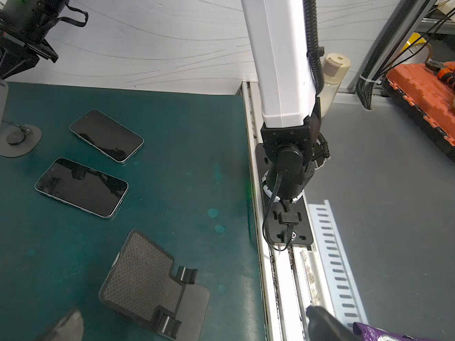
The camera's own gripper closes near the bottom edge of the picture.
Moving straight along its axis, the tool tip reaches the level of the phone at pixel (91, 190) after 288 mm.
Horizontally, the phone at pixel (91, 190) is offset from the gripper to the left.
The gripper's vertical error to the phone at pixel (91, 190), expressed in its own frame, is 91 mm down.
